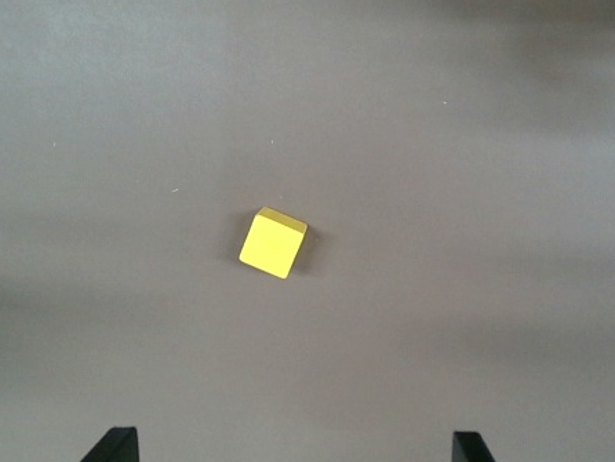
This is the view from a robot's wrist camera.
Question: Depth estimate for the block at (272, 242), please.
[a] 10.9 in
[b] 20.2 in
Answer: b

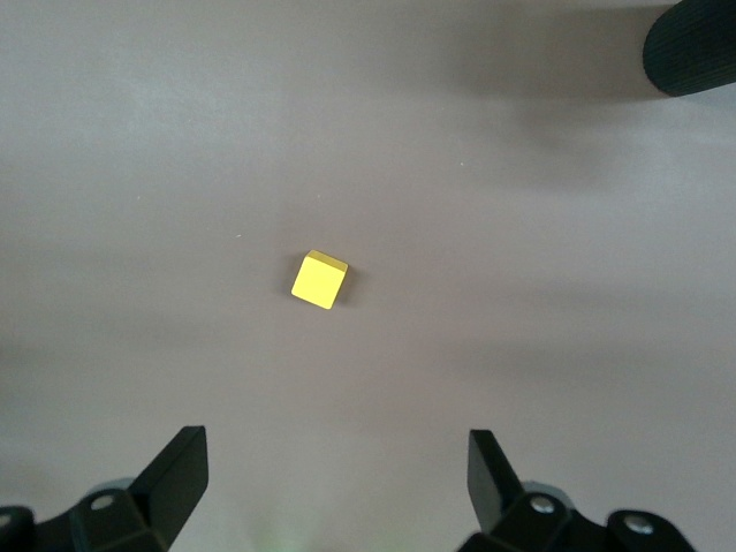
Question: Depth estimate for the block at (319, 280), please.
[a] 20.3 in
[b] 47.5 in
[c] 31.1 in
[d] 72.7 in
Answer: a

